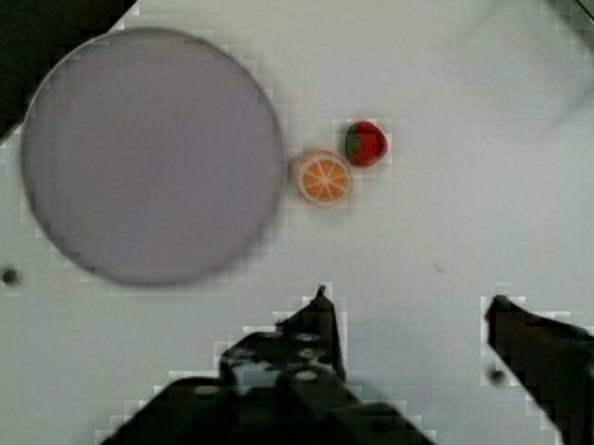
> i need the depth for the spot at [90, 245]
Tell me briefly.
It's 52.6 centimetres away.
> Compute the norm of the vector from the spot at [28, 25] to the plate @ [153, 154]. Tell me briefly.
They're about 90.7 centimetres apart.
> Which is nearer in depth, the spot at [28, 25] or the plate @ [153, 154]? Tell me briefly.
The closer one is the plate @ [153, 154].
